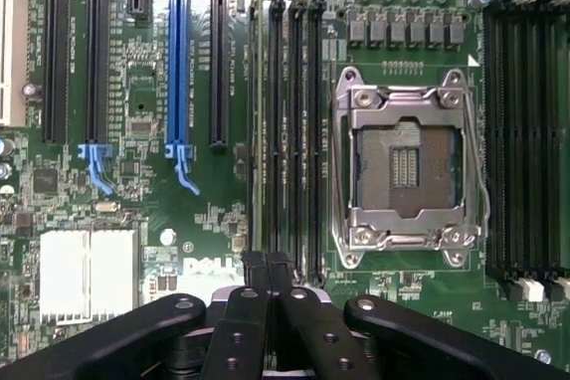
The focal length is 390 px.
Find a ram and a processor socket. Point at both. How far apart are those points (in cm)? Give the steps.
Ram: at (257, 100), depth ≈ 20.1 cm
Processor socket: at (405, 166), depth ≈ 20.1 cm
Difference in the image plane ≈ 8.3 cm
Depth difference = 20.1 − 20.1 = 0.0 cm
Total distance = √(difference in the image plane² + depth difference²) = √(8.3² + 0.0²) = 8.3 cm
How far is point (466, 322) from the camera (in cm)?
20.3
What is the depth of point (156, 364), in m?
0.095
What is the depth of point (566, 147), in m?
0.207
